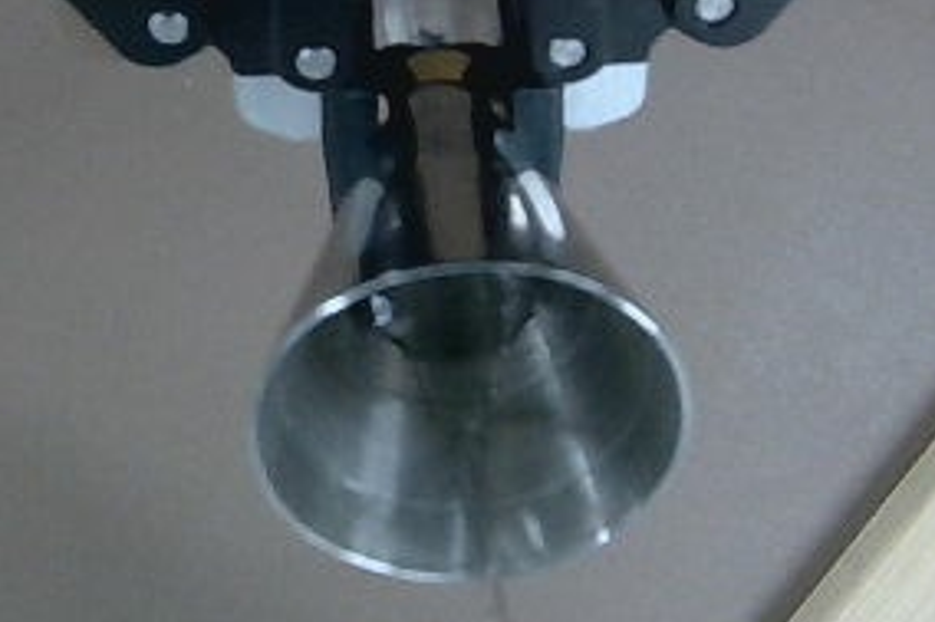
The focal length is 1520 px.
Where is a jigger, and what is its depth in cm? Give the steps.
Location: (469, 403)
Edges: (306, 281), (679, 439)
Size in the image = √((679 − 306)² + (439 − 281)²) = 405 px
Physical size ≈ 4.5 cm
Distance from the camera = focal length × physical size ÷ size in the image = 1520 × 4.5 ÷ 405 = 16.9 cm
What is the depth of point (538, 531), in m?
0.176
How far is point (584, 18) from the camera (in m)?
0.180
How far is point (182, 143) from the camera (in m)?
0.421
